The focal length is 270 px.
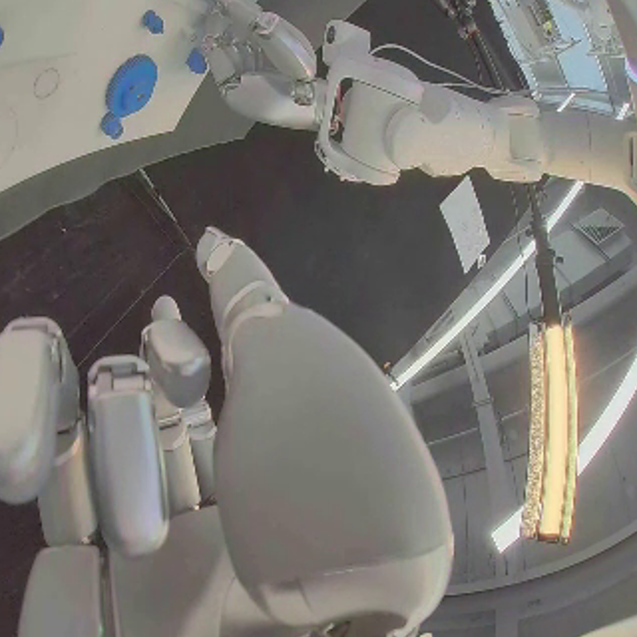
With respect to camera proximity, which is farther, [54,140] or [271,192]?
[271,192]

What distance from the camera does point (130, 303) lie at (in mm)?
763

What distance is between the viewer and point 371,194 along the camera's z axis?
1142mm

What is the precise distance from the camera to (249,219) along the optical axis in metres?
1.07

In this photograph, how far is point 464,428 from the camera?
2835 millimetres

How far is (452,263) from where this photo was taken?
50.72 inches

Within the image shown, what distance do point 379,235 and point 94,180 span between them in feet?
3.60

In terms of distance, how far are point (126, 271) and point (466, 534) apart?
11.715 ft

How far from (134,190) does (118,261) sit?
10.80 inches

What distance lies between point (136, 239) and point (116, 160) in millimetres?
664

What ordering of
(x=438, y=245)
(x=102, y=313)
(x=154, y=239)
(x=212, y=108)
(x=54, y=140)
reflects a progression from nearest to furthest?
1. (x=54, y=140)
2. (x=212, y=108)
3. (x=102, y=313)
4. (x=154, y=239)
5. (x=438, y=245)

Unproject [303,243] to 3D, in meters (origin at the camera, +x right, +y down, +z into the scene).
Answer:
(-0.058, -0.254, 1.141)

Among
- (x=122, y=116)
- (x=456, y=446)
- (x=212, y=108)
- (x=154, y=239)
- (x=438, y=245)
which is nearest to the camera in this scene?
(x=122, y=116)

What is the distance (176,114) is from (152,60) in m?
0.16

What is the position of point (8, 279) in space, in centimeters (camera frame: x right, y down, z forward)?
(-83.1, -11.3, 40.7)

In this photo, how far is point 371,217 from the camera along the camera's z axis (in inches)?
46.04

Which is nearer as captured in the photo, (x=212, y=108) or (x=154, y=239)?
(x=212, y=108)

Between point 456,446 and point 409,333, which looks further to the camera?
point 456,446

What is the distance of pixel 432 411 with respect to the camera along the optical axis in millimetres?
3215

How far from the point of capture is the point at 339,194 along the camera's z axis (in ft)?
3.67

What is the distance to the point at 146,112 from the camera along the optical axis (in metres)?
0.27

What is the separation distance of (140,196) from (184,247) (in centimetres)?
25.5

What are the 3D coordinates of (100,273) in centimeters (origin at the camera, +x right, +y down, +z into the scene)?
(-70.2, -13.5, 68.6)
